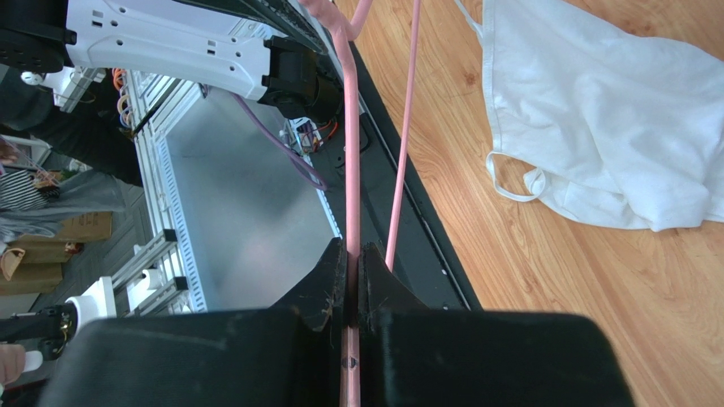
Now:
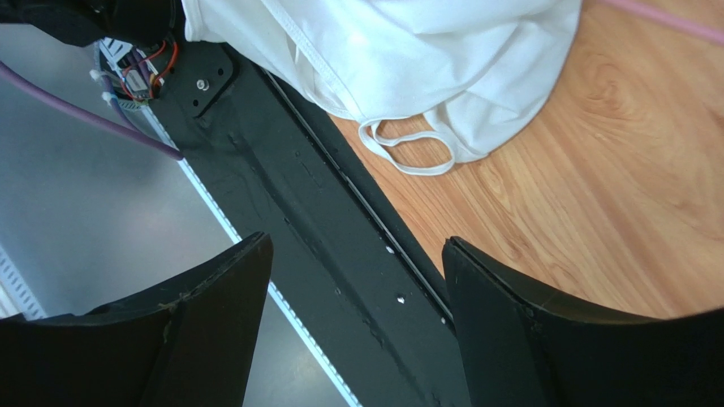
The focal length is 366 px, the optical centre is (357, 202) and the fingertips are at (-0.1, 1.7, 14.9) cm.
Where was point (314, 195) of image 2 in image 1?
[401, 228]
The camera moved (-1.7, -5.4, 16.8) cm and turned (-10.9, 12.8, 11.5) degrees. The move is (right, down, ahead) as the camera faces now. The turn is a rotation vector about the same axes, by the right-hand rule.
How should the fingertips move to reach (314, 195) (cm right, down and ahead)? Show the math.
Match in image 1: (401, 228)
Lens distortion: small
With the camera's turn undone = (401, 228) rotated by (10.9, -12.8, -11.5) degrees = (316, 157)
Parallax in y = 157 - 195 = -38 px
Pixels from centre = 157 - 202 = -45 px
Depth = (focal length * move down - pixels from centre * move ahead) / parallax = (366 * (-5.4) - (-45) * 16.8) / (-38) = (-1976.4 - (-756)) / (-38) = -1220.4 / (-38) = 32.1 cm
Right of the camera = (x - centre x) * depth / focal length = (314 - 357) * 32.1 / 366 = -3.8 cm
Down from the camera = (y - centre y) * depth / focal length = (195 - 202) * 32.1 / 366 = -0.6 cm
From the fingertips = (right, down, depth) - fingertips = (-3.8, -0.6, 32.1) - (-0.1, 1.7, 14.9) = (-3.7, -2.3, 17.2) cm
Between the fingers? no
